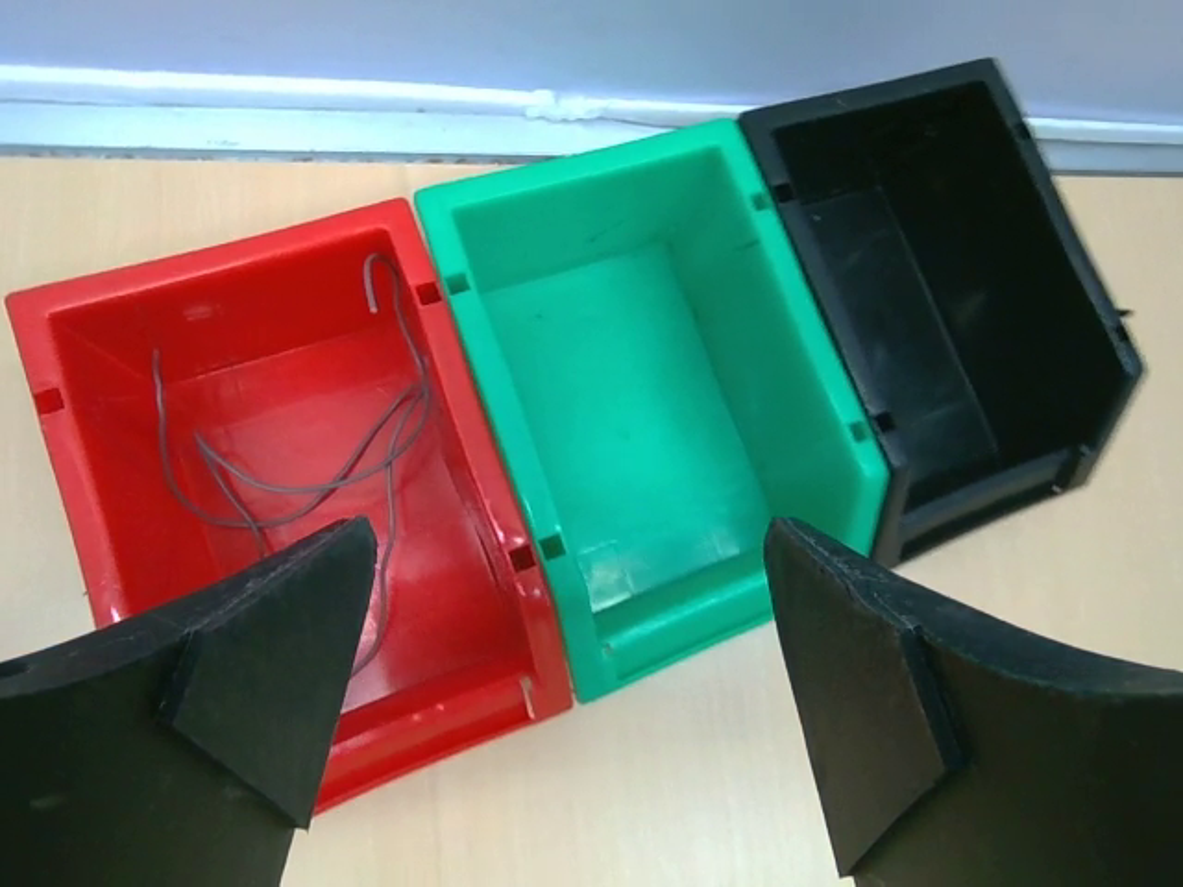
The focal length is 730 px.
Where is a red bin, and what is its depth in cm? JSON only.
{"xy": [111, 370], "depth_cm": 23.9}
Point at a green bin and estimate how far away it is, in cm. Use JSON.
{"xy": [610, 370], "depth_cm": 31.2}
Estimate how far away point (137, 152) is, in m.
0.302
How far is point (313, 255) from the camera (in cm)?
22.8
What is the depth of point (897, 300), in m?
0.347
